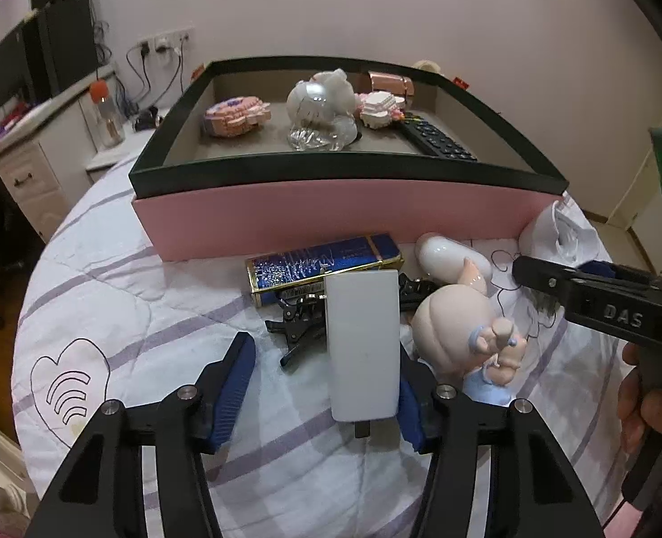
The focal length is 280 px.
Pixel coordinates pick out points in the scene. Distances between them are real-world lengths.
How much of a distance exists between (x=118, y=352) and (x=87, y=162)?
3.298 feet

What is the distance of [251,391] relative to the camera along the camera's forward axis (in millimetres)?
104

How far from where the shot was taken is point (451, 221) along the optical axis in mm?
153

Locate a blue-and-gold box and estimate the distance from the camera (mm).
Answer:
(321, 264), 132 mm

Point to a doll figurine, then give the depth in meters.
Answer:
(460,331), 0.095 meters

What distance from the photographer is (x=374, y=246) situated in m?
0.143

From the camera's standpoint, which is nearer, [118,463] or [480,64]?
[118,463]

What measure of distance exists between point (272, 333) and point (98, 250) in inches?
5.04

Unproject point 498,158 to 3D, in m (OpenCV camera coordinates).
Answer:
(0.162, -0.105, 0.214)

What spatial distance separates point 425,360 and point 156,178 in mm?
141

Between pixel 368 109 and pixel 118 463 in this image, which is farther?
pixel 368 109

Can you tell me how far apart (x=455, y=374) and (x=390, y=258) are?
66 mm

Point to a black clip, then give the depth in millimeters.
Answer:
[298, 327], 118 millimeters

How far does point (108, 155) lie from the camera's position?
661mm

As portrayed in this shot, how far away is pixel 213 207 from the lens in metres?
0.115

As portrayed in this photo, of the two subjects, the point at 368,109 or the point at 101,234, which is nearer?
the point at 101,234

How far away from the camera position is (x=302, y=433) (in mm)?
96

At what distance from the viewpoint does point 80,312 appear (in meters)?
0.105

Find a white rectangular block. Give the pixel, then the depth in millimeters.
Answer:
(363, 345), 84 millimeters

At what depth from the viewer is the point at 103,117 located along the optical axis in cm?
58.5

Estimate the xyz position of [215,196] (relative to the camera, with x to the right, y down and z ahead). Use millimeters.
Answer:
(-50, -32, 110)

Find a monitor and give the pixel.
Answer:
(7, 76)
